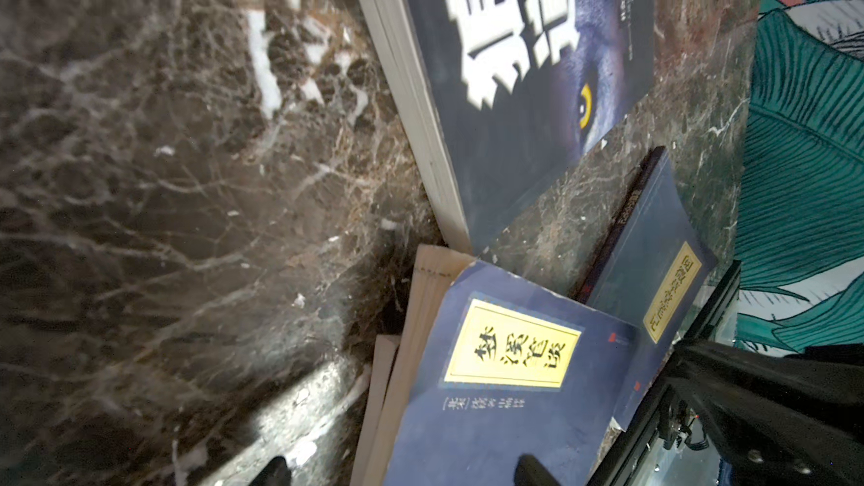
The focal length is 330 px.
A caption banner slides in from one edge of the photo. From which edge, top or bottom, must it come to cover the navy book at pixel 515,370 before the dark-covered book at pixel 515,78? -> bottom
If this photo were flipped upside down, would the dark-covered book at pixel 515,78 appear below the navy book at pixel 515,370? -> yes
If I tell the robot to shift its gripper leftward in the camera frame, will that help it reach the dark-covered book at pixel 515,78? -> no
